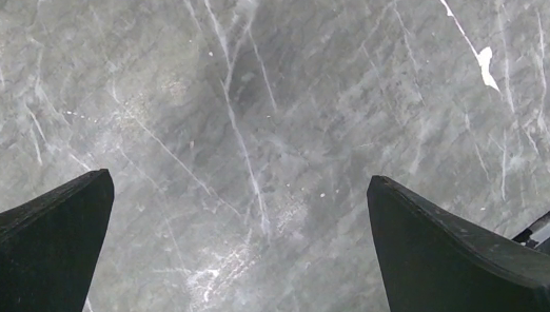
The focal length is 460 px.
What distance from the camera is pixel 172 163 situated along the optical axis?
31.1cm

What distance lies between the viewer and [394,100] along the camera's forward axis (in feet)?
1.071

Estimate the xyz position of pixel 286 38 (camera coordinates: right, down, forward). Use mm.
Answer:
(7, -81, 308)

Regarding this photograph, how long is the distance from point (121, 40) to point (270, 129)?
4.57 inches

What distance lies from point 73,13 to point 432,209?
0.266 meters

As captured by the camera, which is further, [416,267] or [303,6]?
[303,6]

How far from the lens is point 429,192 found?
341 mm

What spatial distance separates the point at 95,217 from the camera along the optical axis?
13.6cm

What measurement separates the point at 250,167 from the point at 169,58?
0.092 metres

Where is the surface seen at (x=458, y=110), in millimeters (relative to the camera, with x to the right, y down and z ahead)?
(134, -34, 334)

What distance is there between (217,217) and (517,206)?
0.744 feet

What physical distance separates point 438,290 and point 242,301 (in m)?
0.257

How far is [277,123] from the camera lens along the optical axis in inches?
12.47

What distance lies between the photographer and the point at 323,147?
32.4 cm

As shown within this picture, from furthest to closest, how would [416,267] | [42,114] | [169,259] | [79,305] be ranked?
[169,259], [42,114], [79,305], [416,267]

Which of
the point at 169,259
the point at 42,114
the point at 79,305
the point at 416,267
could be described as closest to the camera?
the point at 416,267

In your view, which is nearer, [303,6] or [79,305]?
[79,305]

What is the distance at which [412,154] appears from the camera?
334 mm

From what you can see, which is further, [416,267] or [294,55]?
[294,55]

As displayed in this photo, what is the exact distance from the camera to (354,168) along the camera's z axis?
1.082ft

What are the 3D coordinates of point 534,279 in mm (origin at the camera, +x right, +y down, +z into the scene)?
(39, 19, 71)

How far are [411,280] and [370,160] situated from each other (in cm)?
22.3

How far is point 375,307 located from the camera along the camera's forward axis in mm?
349
